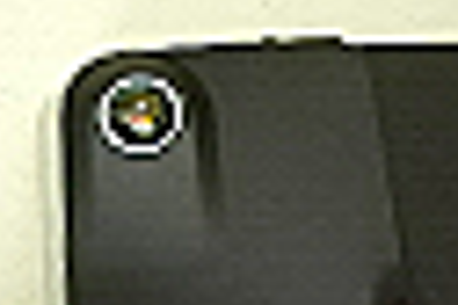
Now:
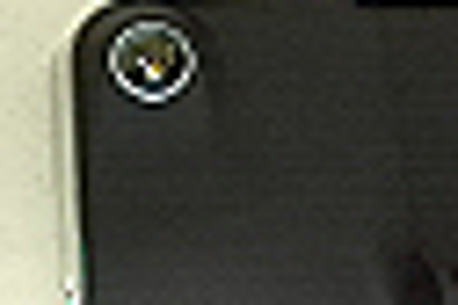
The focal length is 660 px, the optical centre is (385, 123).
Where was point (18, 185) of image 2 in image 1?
[6, 230]
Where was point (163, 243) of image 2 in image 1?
[151, 301]
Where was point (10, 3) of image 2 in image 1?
[1, 46]
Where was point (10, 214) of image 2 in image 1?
out of view
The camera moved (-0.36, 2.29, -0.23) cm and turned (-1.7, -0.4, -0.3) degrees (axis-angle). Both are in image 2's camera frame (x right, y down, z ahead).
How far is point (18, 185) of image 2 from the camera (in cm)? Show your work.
Match in image 1: (6, 230)
Lens distortion: small
Without the rotation = (6, 230) rotated by (1.7, 0.4, 0.3) degrees = (13, 208)
Disparity in y = 208 - 185 = 23 px
Pixels from centre = 208 - 123 = 85 px
Depth = (focal length * move down - pixels from centre * move ahead) / disparity = (660 * 2.29 - 85 * (-0.23)) / 23 = (1511.4 - (-19.55)) / 23 = 1530.95 / 23 = 66.6 cm
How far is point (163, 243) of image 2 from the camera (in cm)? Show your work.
Match in image 1: (151, 301)
Lens distortion: small
Without the rotation = (151, 301) rotated by (1.7, 0.4, 0.3) degrees = (157, 279)
Disparity in y = 279 - 243 = 36 px
Pixels from centre = 279 - 123 = 156 px
Depth = (focal length * move down - pixels from centre * move ahead) / disparity = (660 * 2.29 - 156 * (-0.23)) / 36 = (1511.4 - (-35.88)) / 36 = 1547.28 / 36 = 43.0 cm
